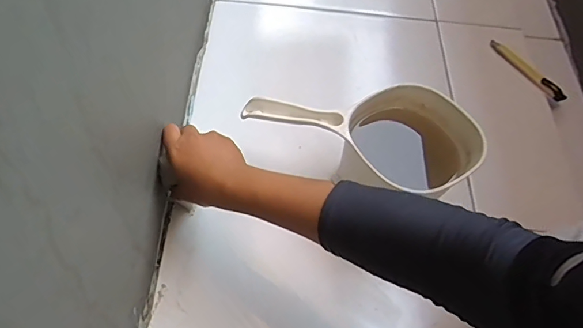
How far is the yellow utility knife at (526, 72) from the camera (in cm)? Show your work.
Edge pixels: (493, 40), (563, 101)
Real size across the line of sight ≈ 15.1 cm
Size in pixels = √((563 − 493)² + (101 − 40)²) = 93 px
Focal length ≈ 450 px
Depth = focal length × real size / size in pixels = 450 × 15.1 / 93 = 73.1 cm
